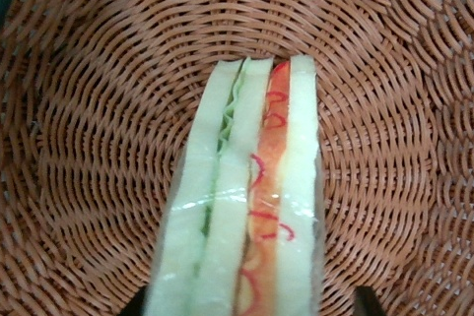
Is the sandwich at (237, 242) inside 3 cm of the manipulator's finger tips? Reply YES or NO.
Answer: NO
